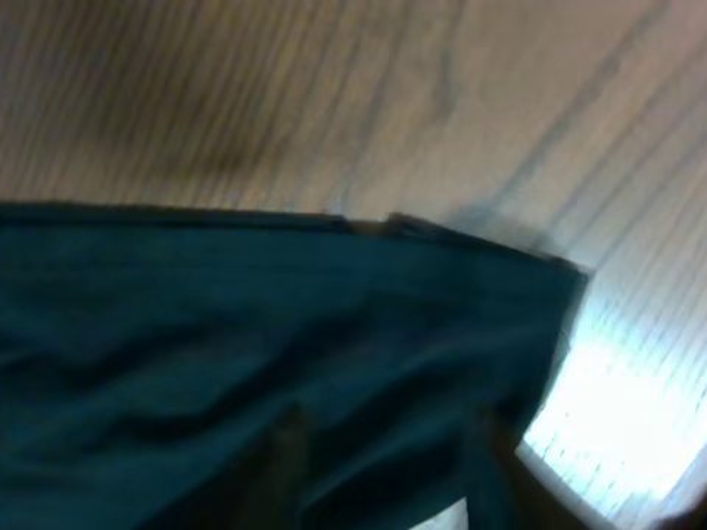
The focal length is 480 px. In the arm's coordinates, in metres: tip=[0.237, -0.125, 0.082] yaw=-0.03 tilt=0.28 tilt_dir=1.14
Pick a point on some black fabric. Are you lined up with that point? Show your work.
Black fabric: at (131, 330)
Where the gripper would land: (358, 311)
Error right in the image ≈ -0.086 m
Error up in the image ≈ -0.005 m
Image right, in the arm's axes = (cos(yaw), sin(yaw)) = (cos(-0.03), sin(-0.03)) = (1.000, -0.030)
Image up, in the arm's axes = (-sin(yaw), cos(yaw)) = (0.030, 1.000)
Move = error right × image right + error up × image up = -0.086 × (1.000, -0.030) + (-0.005) × (0.030, 1.000) = (-0.086, -0.002) m
Goal = tip + move = (0.237, -0.125) + (-0.086, -0.002) = (0.151, -0.127) m
Distance to move = √((-0.086)² + (-0.002)²) = 0.086 m
Lined up (within 0.02 m)? 0.086 ≥ 0.02, so no
